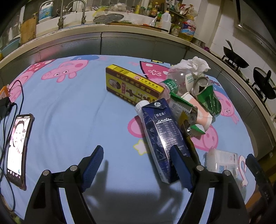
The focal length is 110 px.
Prompt: Distance from camera: which is greater, point <94, 46> or the white cap at <141, 105>?
Response: Point <94, 46>

Prompt: How far off is point <151, 121> from whoever took this picture?
Response: 14.4 cm

Prompt: Give me the range from the camera to the long yellow cardboard box at <134, 86>.
Response: 18.3 cm

Prompt: quick check: point <75, 119> or point <202, 40> closer to cam?
Response: Point <75, 119>

Prompt: How far does point <206, 171> lie from the point of view of this shot?
Response: 6.1 cm

